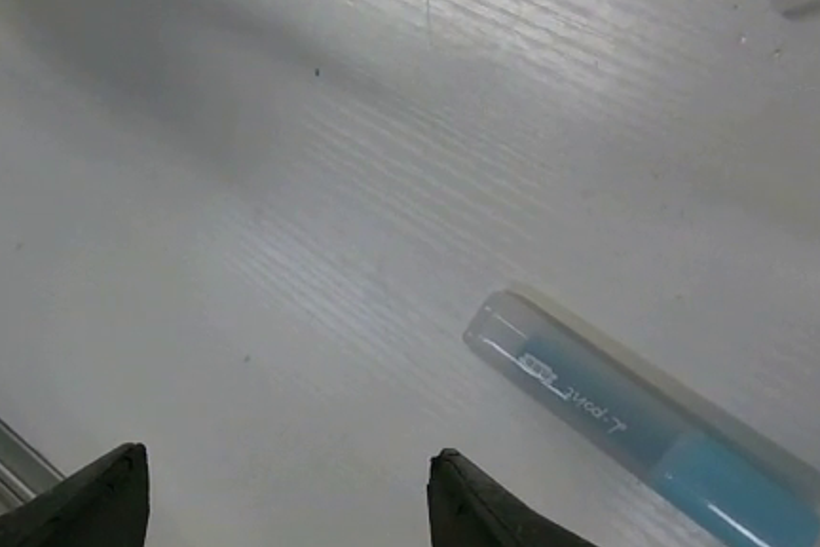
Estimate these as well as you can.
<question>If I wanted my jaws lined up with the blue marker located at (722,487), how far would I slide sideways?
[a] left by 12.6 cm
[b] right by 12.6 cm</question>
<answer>b</answer>
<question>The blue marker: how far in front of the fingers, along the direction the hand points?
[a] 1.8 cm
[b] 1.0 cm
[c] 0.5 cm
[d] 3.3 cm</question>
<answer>d</answer>
